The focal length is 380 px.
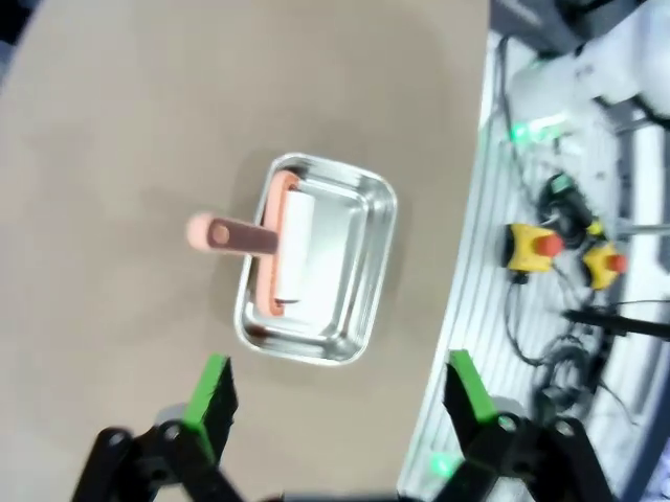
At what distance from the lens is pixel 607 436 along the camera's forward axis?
2.302 feet

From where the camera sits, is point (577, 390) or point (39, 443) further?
point (577, 390)

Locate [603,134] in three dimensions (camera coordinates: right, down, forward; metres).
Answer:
(0.647, -0.294, 0.720)

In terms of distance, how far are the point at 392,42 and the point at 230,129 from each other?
0.227 meters

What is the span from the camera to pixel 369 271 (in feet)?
1.256

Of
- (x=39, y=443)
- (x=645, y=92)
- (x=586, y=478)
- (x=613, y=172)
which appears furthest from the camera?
(x=613, y=172)

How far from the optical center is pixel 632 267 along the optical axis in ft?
2.331

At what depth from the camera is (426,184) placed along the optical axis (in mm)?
430

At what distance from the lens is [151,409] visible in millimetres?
354

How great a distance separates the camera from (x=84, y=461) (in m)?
0.330

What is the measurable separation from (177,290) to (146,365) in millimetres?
88

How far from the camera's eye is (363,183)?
0.372 meters

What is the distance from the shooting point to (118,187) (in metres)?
0.340

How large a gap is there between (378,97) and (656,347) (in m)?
1.011

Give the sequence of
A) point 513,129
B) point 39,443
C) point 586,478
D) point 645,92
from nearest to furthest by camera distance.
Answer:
point 586,478
point 39,443
point 645,92
point 513,129

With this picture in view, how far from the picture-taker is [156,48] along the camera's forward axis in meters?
0.343

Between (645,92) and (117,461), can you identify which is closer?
(117,461)

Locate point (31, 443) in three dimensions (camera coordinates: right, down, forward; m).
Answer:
(-0.361, 0.224, 0.310)

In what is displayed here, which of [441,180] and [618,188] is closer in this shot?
[441,180]

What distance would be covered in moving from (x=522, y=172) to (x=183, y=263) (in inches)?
23.92

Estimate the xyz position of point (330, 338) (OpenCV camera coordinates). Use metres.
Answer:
(-0.004, 0.086, 0.394)

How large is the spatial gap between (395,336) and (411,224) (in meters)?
0.129

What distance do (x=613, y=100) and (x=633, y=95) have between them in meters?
0.040
